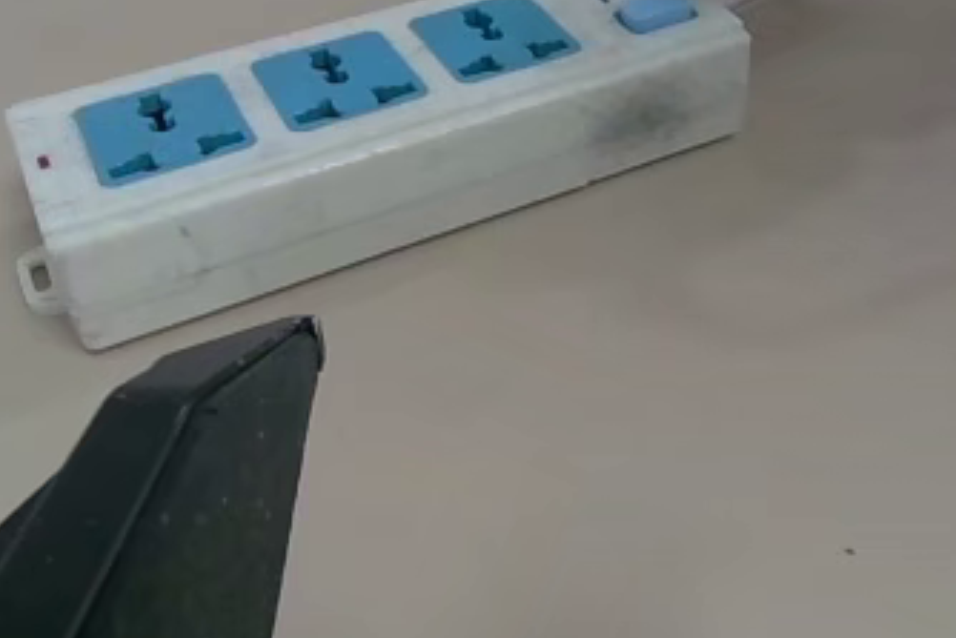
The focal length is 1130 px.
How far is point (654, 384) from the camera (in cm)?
24.4
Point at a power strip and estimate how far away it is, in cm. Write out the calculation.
Position in the image: (198, 184)
Endpoints: (40, 231), (749, 48)
Size in pixels = √((749 − 40)² + (231 − 48)²) = 732 px
Real size ≈ 17.4 cm
Depth = focal length × real size ÷ size in pixels = 1130 × 17.4 ÷ 732 = 26.9 cm
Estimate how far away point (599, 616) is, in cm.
20.1
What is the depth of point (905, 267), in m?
0.274
